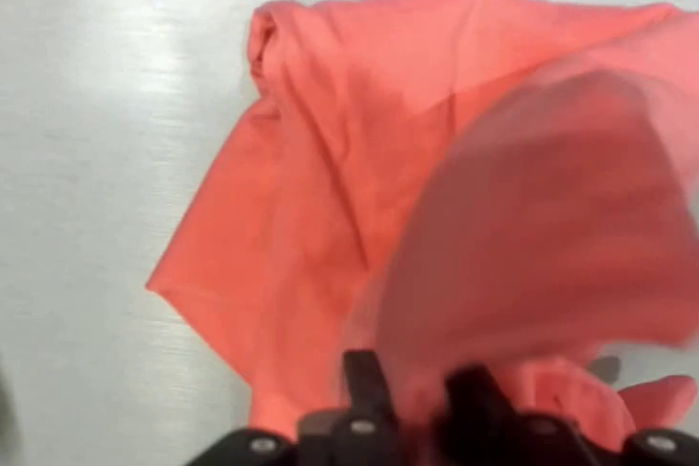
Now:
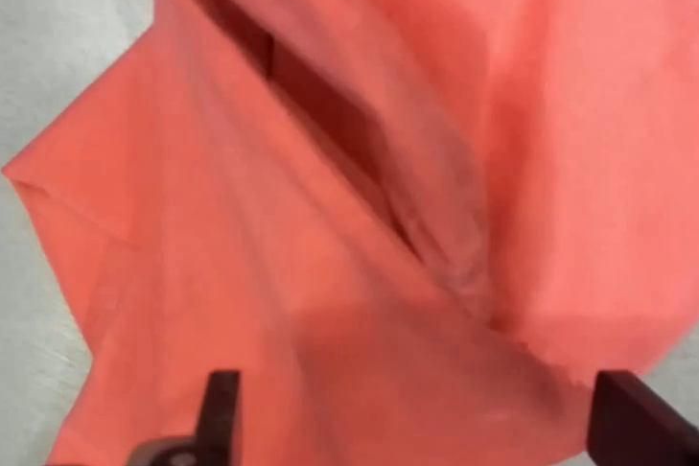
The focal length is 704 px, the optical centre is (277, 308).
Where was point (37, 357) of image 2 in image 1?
[209, 397]
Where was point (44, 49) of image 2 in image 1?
[144, 196]
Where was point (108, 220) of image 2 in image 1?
[230, 294]
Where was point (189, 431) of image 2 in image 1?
[336, 413]
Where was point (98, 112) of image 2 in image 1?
[199, 229]
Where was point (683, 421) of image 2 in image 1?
on the gripper
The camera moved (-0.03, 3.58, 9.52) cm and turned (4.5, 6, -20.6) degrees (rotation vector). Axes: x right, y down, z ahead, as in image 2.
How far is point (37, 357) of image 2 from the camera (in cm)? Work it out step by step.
In image 1: (209, 397)
Lens distortion: small
Without the rotation = (209, 397) rotated by (-4.5, -6, 20.6) degrees = (96, 411)
Shift in x = 96 - 37 = 59 px
Pixels from centre = 96 - 277 = -181 px
Depth = (focal length * move right - pixels from centre * move ahead) / shift = (704 * (-0.03) - (-181) * 9.52) / 59 = (-21.12 - (-1723.12)) / 59 = 1702 / 59 = 28.8 cm
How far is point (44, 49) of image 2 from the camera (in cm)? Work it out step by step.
In image 1: (144, 196)
Lens distortion: small
Without the rotation = (144, 196) rotated by (-4.5, -6, 20.6) degrees = (109, 196)
Shift in y = 196 - 49 = 147 px
Pixels from centre = 196 - 308 = -112 px
Depth = (focal length * move down - pixels from centre * move ahead) / shift = (704 * 3.58 - (-112) * 9.52) / 147 = (2520.32 - (-1066.24)) / 147 = 3586.56 / 147 = 24.4 cm
